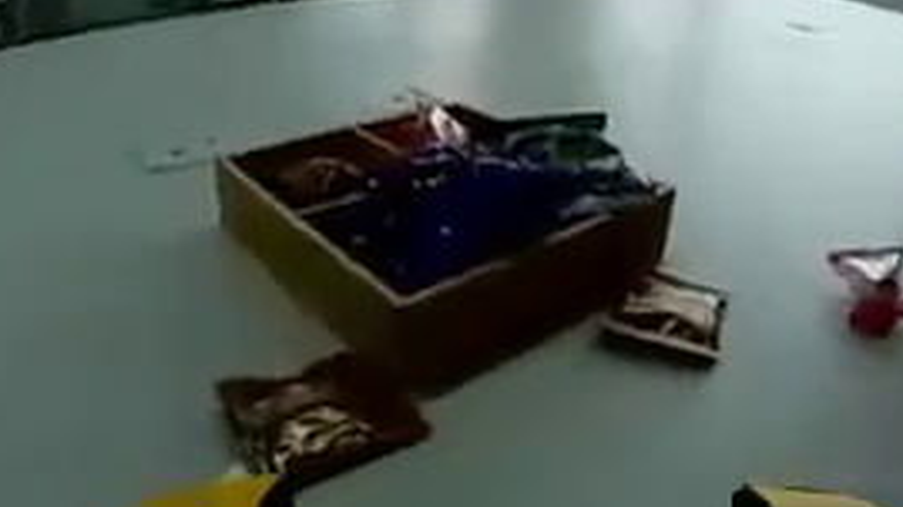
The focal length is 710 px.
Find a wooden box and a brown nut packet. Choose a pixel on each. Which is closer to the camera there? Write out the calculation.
Wooden box: pixel (444, 334), depth ≈ 30.7 cm
Brown nut packet: pixel (669, 317), depth ≈ 35.0 cm
Compare the depths: 30.7 < 35.0
Closer: wooden box
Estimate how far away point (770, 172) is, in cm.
56.4
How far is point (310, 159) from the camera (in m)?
0.458
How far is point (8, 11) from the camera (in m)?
1.089
